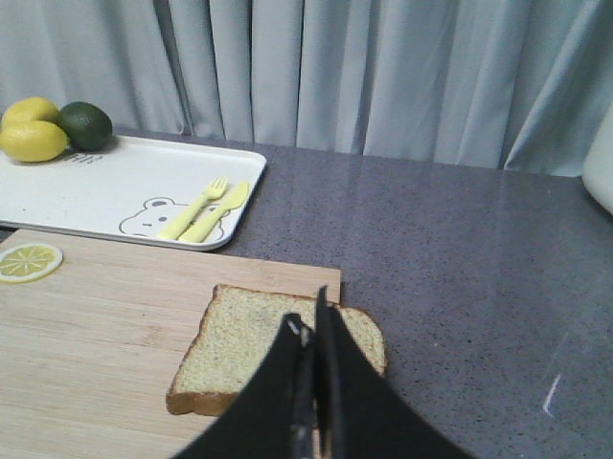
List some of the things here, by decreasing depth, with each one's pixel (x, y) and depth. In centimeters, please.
yellow lemon: [33, 108]; 67.0 cm
yellow lemon: [33, 141]; 62.7 cm
yellow fork: [217, 187]; 61.9 cm
yellow knife: [237, 196]; 60.7 cm
white tray: [125, 190]; 60.6 cm
lemon slice: [23, 263]; 43.1 cm
bread slice: [238, 326]; 36.5 cm
wooden cutting board: [92, 349]; 35.6 cm

